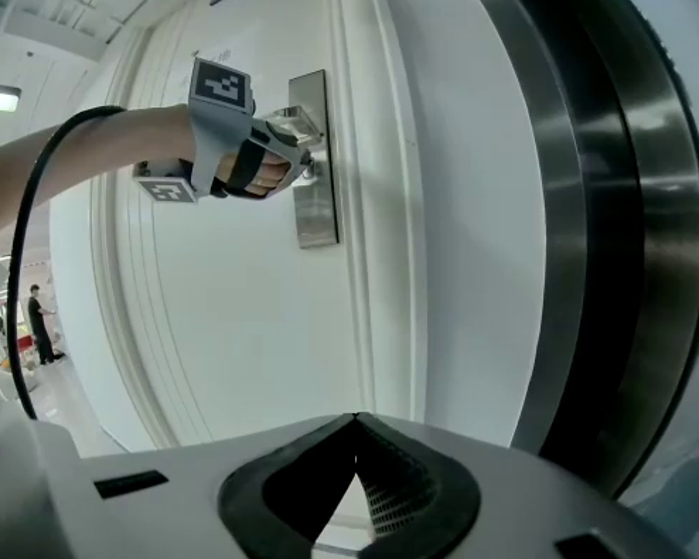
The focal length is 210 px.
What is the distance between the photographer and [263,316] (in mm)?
387

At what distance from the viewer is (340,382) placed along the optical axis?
0.359 m

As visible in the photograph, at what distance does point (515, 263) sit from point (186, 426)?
100.8cm

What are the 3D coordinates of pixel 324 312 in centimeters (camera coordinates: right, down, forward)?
(-4.2, 5.4, 35.5)

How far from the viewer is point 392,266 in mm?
277

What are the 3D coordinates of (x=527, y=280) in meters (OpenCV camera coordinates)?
(0.246, -0.006, 0.247)

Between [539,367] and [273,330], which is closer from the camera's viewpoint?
[539,367]

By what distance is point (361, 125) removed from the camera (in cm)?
27.5

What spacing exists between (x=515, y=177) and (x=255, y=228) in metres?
0.418

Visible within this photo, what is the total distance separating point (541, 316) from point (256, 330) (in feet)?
1.602

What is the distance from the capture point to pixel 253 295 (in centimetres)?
38.8

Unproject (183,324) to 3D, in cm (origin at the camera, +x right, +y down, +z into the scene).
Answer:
(-42.3, 10.2, 45.7)

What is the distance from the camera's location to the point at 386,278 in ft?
0.927

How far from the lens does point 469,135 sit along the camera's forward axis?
0.819ft

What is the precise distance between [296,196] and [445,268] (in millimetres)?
256

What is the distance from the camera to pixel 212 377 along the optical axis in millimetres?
450

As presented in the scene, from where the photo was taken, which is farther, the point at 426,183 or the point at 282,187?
the point at 426,183

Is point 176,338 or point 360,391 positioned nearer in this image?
point 360,391

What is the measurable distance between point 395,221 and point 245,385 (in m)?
0.457

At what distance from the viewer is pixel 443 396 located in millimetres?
289

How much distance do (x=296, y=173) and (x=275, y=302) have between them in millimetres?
231
